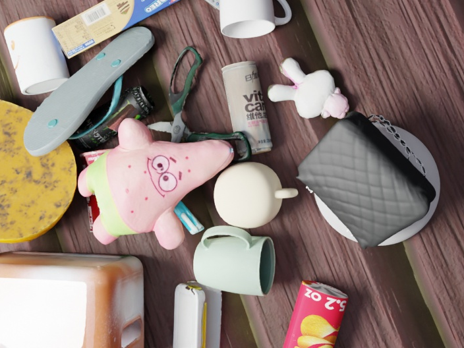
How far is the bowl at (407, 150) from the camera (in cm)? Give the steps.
Endpoints: (420, 139), (346, 238)
Real size ≈ 17.4 cm
Apparent size = sqrt((420 - 346)^2 + (238 - 139)^2) = 124 px
Focal length ≈ 600 px
Depth = focal length * real size / apparent size = 600 * 17.4 / 124 = 84.2 cm
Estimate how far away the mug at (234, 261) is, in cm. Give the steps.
Endpoints: (192, 260), (275, 260)
Real size ≈ 11.9 cm
Apparent size = 275 - 192 = 83 px
Depth = focal length * real size / apparent size = 600 * 11.9 / 83 = 86.0 cm
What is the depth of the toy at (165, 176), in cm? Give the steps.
Endpoints: (82, 170), (223, 170)
Real size ≈ 19.7 cm
Apparent size = 223 - 82 = 141 px
Depth = focal length * real size / apparent size = 600 * 19.7 / 141 = 83.8 cm
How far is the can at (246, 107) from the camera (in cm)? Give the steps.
Endpoints: (237, 62), (256, 154)
Real size ≈ 14.1 cm
Apparent size = sqrt((256 - 237)^2 + (154 - 62)^2) = 94 px
Depth = focal length * real size / apparent size = 600 * 14.1 / 94 = 90.0 cm
